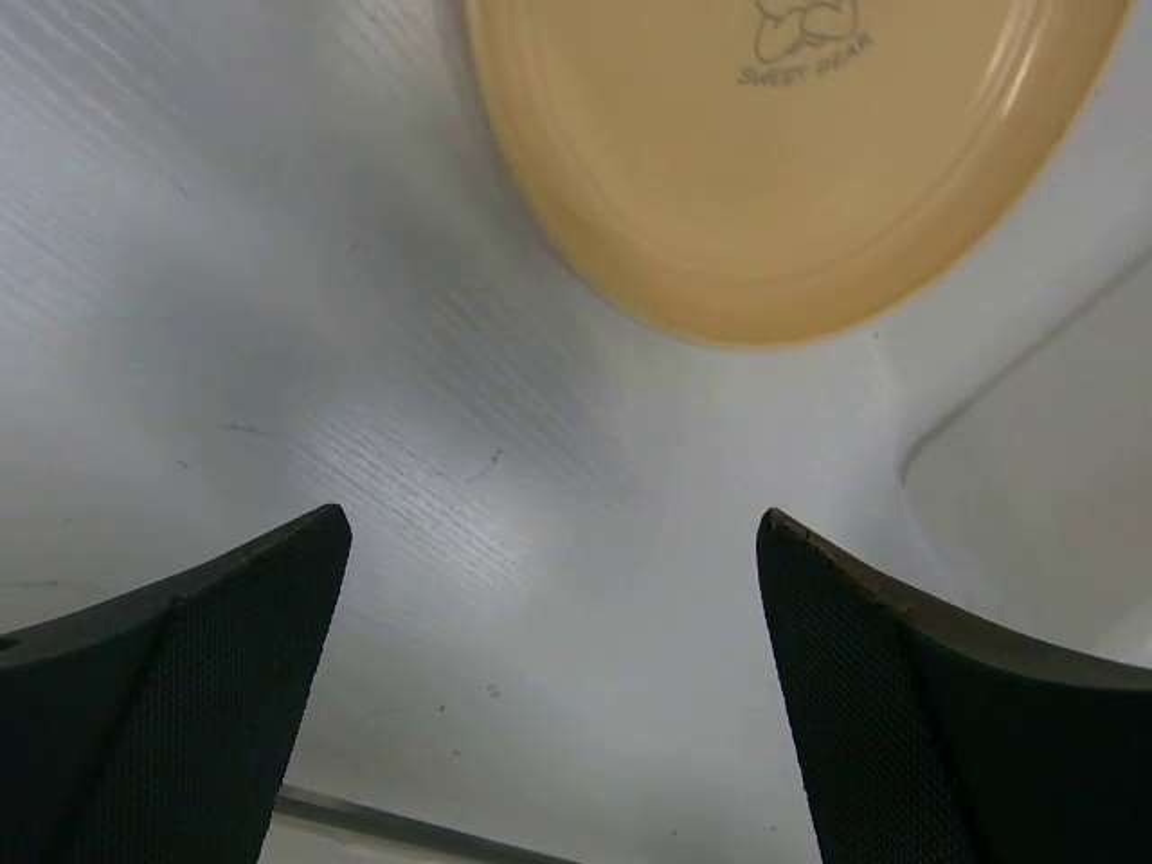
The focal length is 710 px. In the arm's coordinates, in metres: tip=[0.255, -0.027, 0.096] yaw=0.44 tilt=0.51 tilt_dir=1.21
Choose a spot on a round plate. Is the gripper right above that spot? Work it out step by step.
Round plate: pixel (792, 162)
Where the gripper would land: (453, 360)
Error right in the image ≈ 0.110 m
Error up in the image ≈ 0.053 m
Image right, in the arm's axes = (cos(yaw), sin(yaw)) = (cos(0.44), sin(0.44)) = (0.905, 0.426)
Image up, in the arm's axes = (-sin(yaw), cos(yaw)) = (-0.426, 0.905)
Move = error right · image right + error up · image up = 0.110 · (0.905, 0.426) + 0.053 · (-0.426, 0.905) = (0.077, 0.095) m
Target = tip + move = (0.255, -0.027) + (0.077, 0.095) = (0.332, 0.068) m
Distance to move = √(0.077² + 0.095²) = 0.122 m
Lined up (within 0.02 m)? 0.122 ≥ 0.02, so no
